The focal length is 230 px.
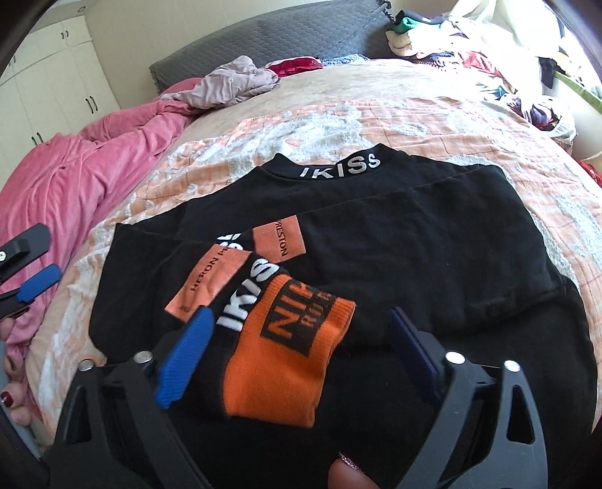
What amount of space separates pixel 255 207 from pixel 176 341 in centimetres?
17.2

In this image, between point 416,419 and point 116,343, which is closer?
point 416,419

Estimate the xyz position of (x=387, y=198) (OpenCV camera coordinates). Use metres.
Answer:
(0.080, -0.043, 0.196)

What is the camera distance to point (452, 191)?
179 millimetres

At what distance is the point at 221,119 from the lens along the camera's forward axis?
703 mm

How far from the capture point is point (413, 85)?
0.539 meters

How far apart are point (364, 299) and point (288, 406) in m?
0.078

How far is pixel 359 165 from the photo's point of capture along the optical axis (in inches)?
9.22

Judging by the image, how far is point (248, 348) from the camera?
0.390 feet

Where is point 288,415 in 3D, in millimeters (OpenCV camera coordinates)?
(-5, 85, 95)

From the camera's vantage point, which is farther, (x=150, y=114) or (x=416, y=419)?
(x=150, y=114)

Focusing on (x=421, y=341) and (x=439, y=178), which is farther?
(x=439, y=178)

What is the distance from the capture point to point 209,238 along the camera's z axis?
217 mm

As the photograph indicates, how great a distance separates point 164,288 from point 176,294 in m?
0.019

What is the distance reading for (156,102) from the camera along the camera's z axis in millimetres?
726

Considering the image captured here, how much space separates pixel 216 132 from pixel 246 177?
448 millimetres

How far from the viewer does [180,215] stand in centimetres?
25.4
